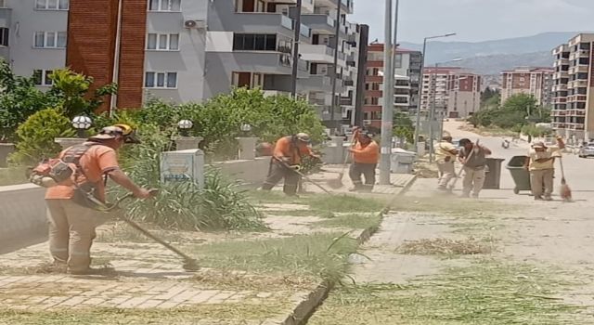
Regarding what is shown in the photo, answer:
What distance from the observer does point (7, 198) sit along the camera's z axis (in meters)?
11.3

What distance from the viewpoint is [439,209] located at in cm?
2072

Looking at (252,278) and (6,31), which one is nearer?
(252,278)

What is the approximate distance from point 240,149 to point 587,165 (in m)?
34.0

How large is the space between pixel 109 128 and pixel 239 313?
2715 mm

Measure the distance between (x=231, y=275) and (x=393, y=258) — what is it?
146 inches

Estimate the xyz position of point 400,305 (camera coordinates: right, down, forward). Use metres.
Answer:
(0.92, 1.28, 8.65)

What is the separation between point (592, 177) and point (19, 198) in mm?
31440

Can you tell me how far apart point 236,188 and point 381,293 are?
5.99 m

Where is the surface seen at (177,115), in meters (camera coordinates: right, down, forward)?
(-3.40, -1.34, 27.67)

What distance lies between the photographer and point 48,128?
23844mm

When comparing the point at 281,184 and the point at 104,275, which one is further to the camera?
the point at 281,184

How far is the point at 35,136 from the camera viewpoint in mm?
23719

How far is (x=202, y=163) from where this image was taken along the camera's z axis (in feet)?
47.1

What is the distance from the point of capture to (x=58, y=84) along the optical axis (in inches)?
1086

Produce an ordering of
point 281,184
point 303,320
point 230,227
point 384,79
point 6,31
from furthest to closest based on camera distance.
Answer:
1. point 6,31
2. point 384,79
3. point 281,184
4. point 230,227
5. point 303,320

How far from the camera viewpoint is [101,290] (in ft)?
26.9

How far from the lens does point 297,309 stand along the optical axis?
25.5 ft

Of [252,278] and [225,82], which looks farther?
[225,82]

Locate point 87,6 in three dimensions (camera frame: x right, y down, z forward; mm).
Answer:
(-11271, -8422, 52281)

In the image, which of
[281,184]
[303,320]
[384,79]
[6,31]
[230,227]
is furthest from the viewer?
[6,31]

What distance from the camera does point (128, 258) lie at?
1048 centimetres

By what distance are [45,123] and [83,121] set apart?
1.57m
